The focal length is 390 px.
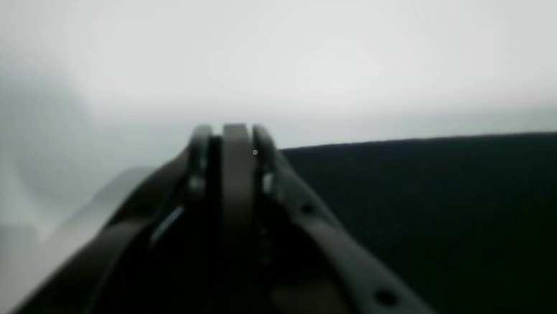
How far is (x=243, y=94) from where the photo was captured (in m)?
0.181

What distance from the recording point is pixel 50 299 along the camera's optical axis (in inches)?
2.27

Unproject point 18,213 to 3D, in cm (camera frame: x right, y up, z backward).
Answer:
(-11.5, -2.5, -15.9)

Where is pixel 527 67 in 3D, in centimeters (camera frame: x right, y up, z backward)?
(11.8, 4.3, -20.4)

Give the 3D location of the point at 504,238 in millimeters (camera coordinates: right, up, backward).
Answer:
(93, -34, -176)

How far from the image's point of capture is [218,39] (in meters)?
0.179

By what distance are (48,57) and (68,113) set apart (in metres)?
0.026

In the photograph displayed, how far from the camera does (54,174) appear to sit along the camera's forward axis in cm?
16.2

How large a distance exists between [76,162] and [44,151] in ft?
0.048

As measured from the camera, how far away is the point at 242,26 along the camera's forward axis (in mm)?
181

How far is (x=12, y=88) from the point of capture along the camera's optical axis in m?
0.158

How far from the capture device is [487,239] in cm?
17.4

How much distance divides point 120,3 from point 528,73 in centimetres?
19.6

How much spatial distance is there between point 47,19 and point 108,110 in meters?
0.049

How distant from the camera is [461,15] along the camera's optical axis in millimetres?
201

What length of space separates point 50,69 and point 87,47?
1.9 cm

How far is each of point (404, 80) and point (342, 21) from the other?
4.1 centimetres

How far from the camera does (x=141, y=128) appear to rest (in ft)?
0.560
